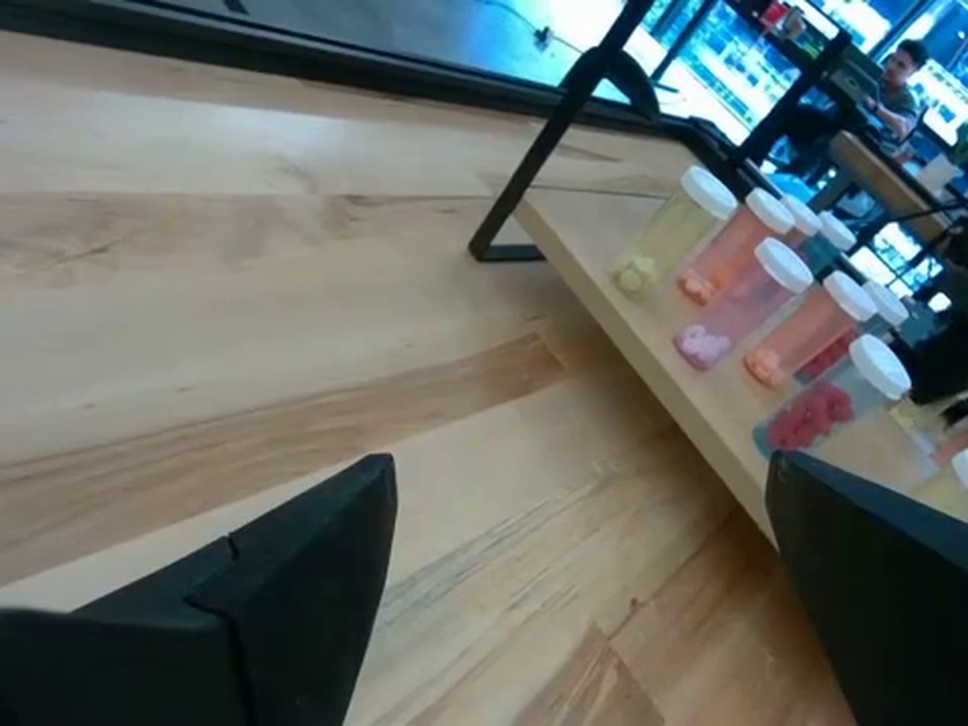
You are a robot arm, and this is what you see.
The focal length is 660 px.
- To approach the pink bottle at pixel <773, 279> from its side facing toward the gripper, should you come in from the right or left, in the camera's view?
- Left.
- Suppose a hand presses on the camera-view right side of the white cap at pixel <882, 370> and shoves it sideways; will the white cap at pixel <882, 370> go away from the gripper or toward the gripper?
- Toward the gripper.
